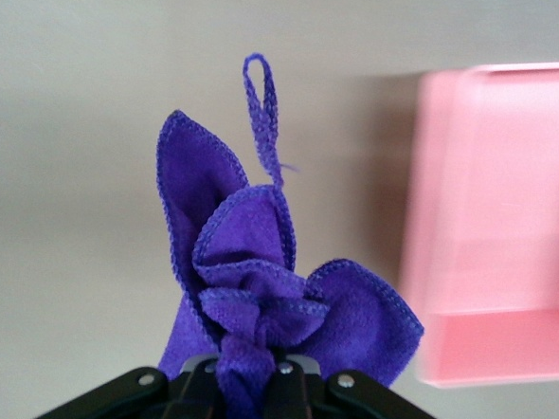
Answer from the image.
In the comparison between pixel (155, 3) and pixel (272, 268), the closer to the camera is pixel (272, 268).
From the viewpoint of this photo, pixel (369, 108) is 14.5 inches away.
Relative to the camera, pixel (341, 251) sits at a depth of 17.2 inches.
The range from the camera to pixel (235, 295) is 4.9 inches.
